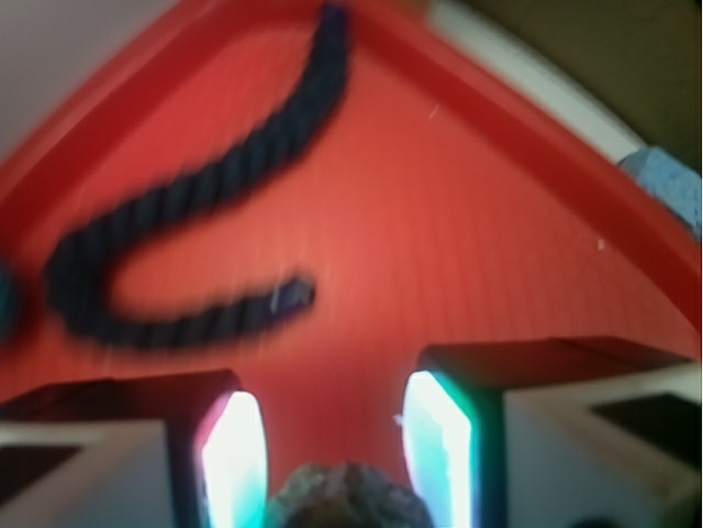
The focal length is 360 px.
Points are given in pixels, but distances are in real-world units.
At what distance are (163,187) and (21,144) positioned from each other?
2.21 inches

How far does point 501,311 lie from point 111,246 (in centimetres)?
14.3

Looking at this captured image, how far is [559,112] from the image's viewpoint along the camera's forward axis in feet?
0.53

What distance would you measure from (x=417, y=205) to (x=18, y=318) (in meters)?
0.15

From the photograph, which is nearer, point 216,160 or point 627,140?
point 216,160

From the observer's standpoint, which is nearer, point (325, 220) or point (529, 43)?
point (325, 220)

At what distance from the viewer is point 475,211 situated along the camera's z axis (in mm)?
141

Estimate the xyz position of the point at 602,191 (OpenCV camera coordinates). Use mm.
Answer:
(104, -30, 134)

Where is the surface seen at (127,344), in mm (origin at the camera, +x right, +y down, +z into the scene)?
(-67, 25, 115)

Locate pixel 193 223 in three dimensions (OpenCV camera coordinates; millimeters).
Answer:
(-51, -17, 132)

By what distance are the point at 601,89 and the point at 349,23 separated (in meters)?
0.12

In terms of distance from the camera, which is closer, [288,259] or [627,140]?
[288,259]

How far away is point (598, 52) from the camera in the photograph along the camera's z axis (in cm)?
14.6

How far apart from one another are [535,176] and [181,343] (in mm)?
149

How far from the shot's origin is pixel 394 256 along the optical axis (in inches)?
5.36

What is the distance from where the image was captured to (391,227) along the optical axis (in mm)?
138

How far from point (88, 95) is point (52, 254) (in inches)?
2.32

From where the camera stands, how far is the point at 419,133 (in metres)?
0.14

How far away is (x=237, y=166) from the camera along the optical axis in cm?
12.9

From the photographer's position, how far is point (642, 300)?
0.463 ft

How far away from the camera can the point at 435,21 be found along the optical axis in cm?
16.5
